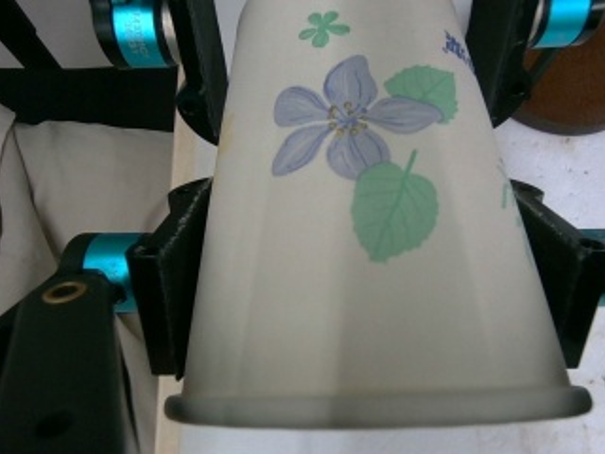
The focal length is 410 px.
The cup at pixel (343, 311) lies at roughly 0.060 m from the camera.
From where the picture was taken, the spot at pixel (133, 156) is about 0.397 m away.
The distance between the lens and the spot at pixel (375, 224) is 0.063 m.
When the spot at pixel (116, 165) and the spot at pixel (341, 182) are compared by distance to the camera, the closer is the spot at pixel (341, 182).
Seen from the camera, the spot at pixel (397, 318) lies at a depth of 0.060 m.
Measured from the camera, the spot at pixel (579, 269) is 0.070 m away.
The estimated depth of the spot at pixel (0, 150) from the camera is 0.377 m.
